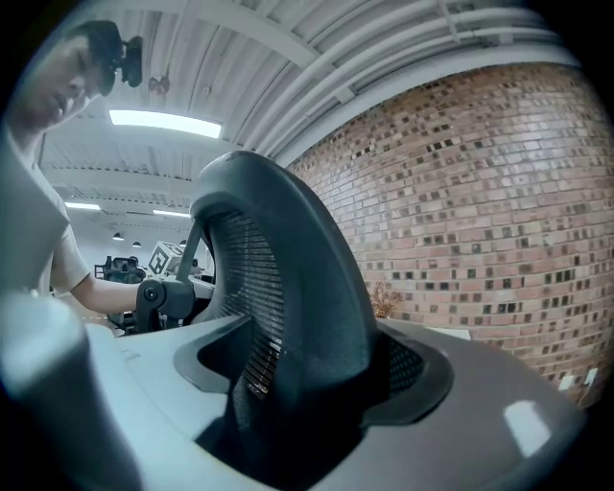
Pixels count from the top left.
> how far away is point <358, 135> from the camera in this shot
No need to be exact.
973 mm
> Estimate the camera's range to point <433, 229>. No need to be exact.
626 mm
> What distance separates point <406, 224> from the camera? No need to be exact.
736 mm
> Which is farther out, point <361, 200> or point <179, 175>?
point <179, 175>
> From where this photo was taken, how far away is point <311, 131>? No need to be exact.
1387 mm
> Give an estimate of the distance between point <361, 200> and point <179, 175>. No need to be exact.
3637 mm
